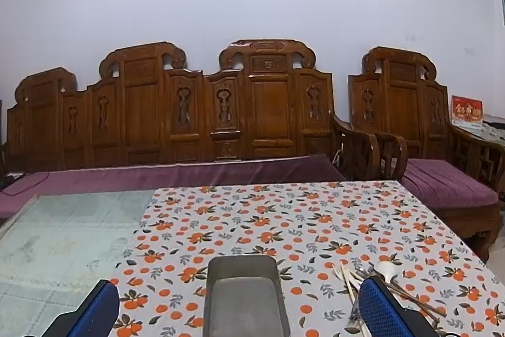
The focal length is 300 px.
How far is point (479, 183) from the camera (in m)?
1.126
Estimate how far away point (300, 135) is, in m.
1.555
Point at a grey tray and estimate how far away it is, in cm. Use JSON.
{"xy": [245, 331], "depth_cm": 43.8}
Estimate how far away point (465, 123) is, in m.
1.468
